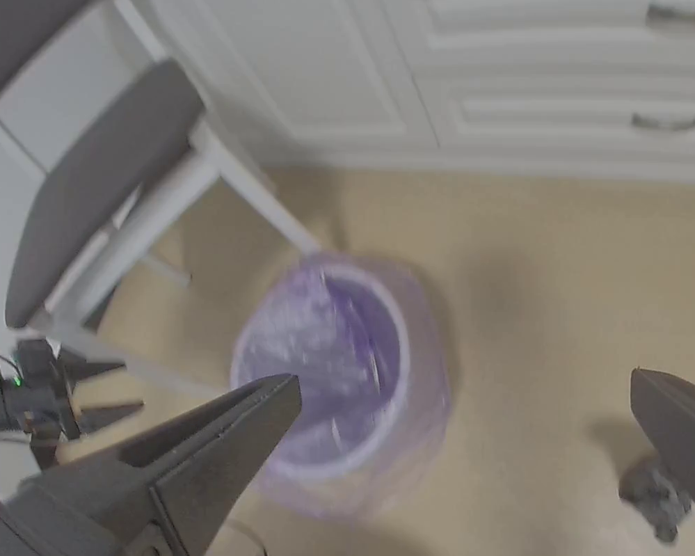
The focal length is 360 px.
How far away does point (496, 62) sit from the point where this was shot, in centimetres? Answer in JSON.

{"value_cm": 41.4}

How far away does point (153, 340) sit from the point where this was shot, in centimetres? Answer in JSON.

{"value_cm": 95.0}

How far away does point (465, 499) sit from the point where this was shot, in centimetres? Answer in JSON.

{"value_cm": 47.6}

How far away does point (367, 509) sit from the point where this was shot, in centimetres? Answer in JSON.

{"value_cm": 54.0}

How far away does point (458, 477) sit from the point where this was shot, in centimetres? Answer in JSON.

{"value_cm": 49.4}

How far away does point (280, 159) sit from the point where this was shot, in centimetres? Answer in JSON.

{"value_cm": 95.7}

